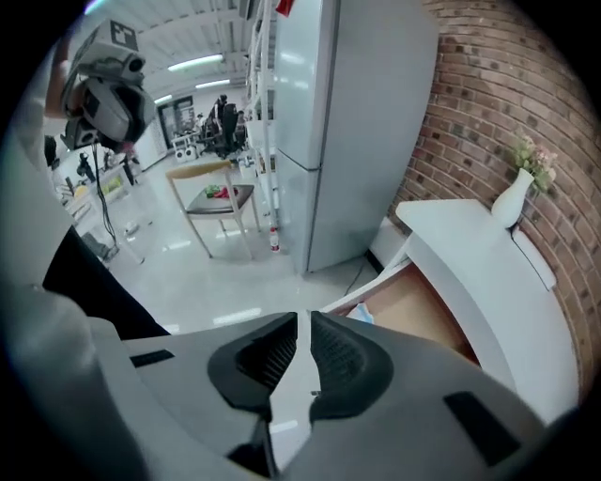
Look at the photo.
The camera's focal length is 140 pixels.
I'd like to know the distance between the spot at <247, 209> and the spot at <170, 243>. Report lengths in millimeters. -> About 895 millimeters.
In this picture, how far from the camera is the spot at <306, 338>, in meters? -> Somewhere near 0.729 meters.
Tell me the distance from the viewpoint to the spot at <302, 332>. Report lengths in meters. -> Roughly 0.754 meters from the viewpoint.
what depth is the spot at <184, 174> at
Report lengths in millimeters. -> Roughly 522 millimeters from the viewpoint.
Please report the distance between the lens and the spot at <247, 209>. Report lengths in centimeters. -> Depth: 153.6 centimeters.
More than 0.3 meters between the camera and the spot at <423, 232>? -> no
